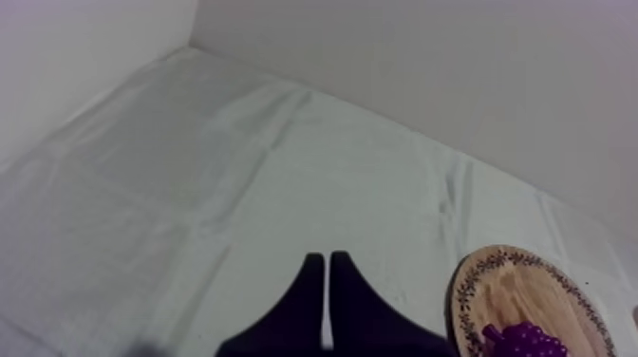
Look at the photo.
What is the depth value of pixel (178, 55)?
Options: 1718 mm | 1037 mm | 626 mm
626 mm

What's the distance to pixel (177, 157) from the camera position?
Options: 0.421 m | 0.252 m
0.421 m

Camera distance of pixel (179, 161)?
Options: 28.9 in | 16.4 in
16.4 in

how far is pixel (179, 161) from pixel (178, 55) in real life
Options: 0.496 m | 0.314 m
0.314 m

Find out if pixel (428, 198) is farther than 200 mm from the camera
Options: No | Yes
Yes

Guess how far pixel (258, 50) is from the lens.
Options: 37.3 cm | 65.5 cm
65.5 cm

